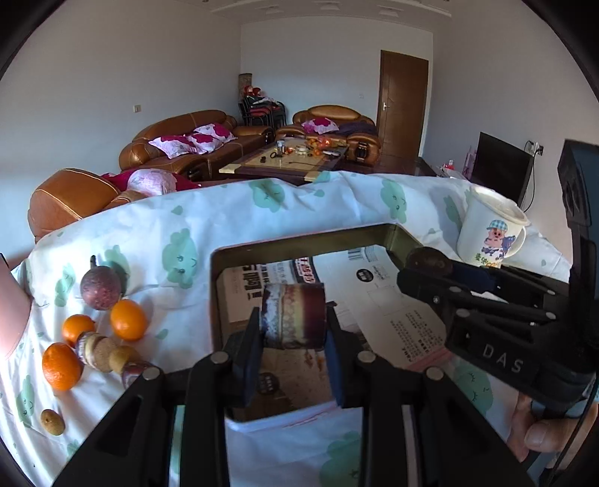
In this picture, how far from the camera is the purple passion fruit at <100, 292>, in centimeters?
16.8 centimeters
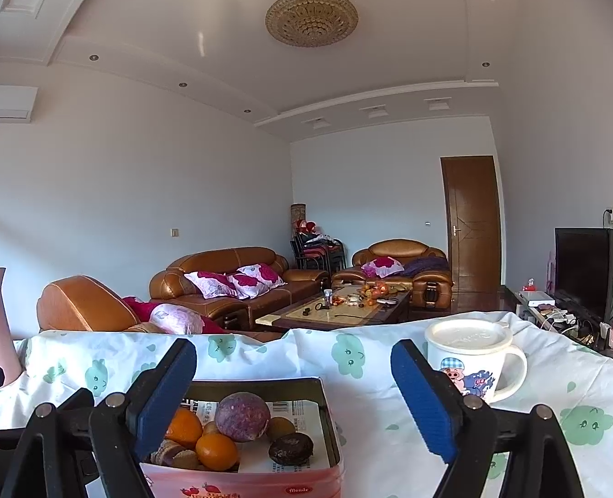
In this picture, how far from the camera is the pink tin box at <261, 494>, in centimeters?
13.5 centimeters
